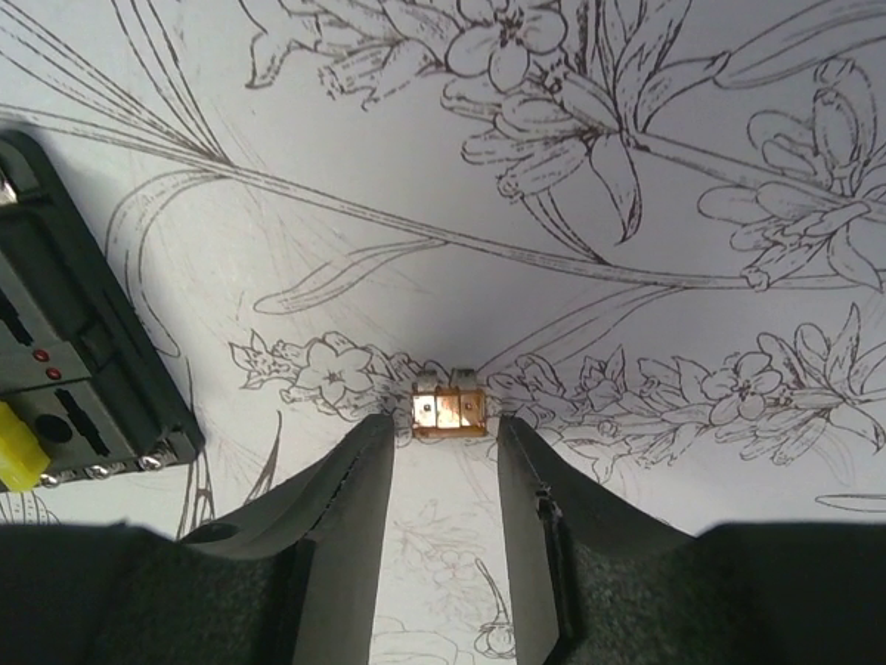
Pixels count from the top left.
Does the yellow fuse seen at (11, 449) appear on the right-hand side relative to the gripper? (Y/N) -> N
